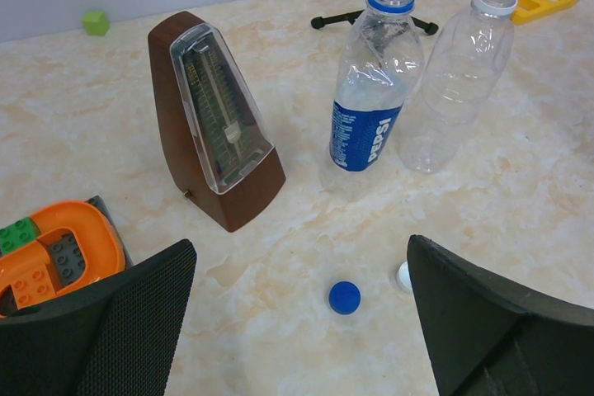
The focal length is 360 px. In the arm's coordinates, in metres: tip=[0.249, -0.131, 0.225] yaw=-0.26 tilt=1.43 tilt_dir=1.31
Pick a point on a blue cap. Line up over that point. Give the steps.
Blue cap: at (345, 297)
Going straight down, the gripper lands at: (301, 340)
Error right in the image ≈ 0.041 m
Error up in the image ≈ 0.036 m
Image right, in the arm's axes = (cos(yaw), sin(yaw)) = (cos(-0.26), sin(-0.26)) = (0.966, -0.257)
Image up, in the arm's axes = (-sin(yaw), cos(yaw)) = (0.257, 0.966)
Move = error right × image right + error up × image up = 0.041 × (0.966, -0.257) + 0.036 × (0.257, 0.966) = (0.049, 0.024) m
Goal = tip + move = (0.249, -0.131) + (0.049, 0.024) = (0.298, -0.107) m
Length of the move = √(0.049² + 0.024²) = 0.055 m
Lined up before moving (within 0.02 m)? 0.055 ≥ 0.02, so no
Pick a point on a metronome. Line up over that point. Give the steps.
Metronome: at (219, 140)
Going straight down, the gripper lands at: (301, 340)
Error right in the image ≈ -0.071 m
Error up in the image ≈ 0.138 m
Image right, in the arm's axes = (cos(yaw), sin(yaw)) = (cos(-0.26), sin(-0.26)) = (0.966, -0.257)
Image up, in the arm's axes = (-sin(yaw), cos(yaw)) = (0.257, 0.966)
Move = error right × image right + error up × image up = -0.071 × (0.966, -0.257) + 0.138 × (0.257, 0.966) = (-0.033, 0.152) m
Goal = tip + move = (0.249, -0.131) + (-0.033, 0.152) = (0.216, 0.021) m
Length of the move = √((-0.033)² + 0.152²) = 0.156 m
Lined up before moving (within 0.02 m)? 0.156 ≥ 0.02, so no
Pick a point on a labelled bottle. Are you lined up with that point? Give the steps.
Labelled bottle: at (365, 124)
Going straight down, the gripper lands at: (301, 340)
Error right in the image ≈ 0.052 m
Error up in the image ≈ 0.145 m
Image right, in the arm's axes = (cos(yaw), sin(yaw)) = (cos(-0.26), sin(-0.26)) = (0.966, -0.257)
Image up, in the arm's axes = (-sin(yaw), cos(yaw)) = (0.257, 0.966)
Move = error right × image right + error up × image up = 0.052 × (0.966, -0.257) + 0.145 × (0.257, 0.966) = (0.087, 0.127) m
Goal = tip + move = (0.249, -0.131) + (0.087, 0.127) = (0.336, -0.004) m
Length of the move = √(0.087² + 0.127²) = 0.154 m
Lined up (within 0.02 m)? 0.154 ≥ 0.02, so no
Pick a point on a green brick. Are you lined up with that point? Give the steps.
Green brick: at (16, 233)
Going straight down, the gripper lands at: (301, 340)
Error right in the image ≈ -0.283 m
Error up in the image ≈ 0.091 m
Image right, in the arm's axes = (cos(yaw), sin(yaw)) = (cos(-0.26), sin(-0.26)) = (0.966, -0.257)
Image up, in the arm's axes = (-sin(yaw), cos(yaw)) = (0.257, 0.966)
Move = error right × image right + error up × image up = -0.283 × (0.966, -0.257) + 0.091 × (0.257, 0.966) = (-0.250, 0.161) m
Goal = tip + move = (0.249, -0.131) + (-0.250, 0.161) = (-0.001, 0.030) m
Length of the move = √((-0.250)² + 0.161²) = 0.297 m
Lined up (within 0.02 m)? 0.297 ≥ 0.02, so no
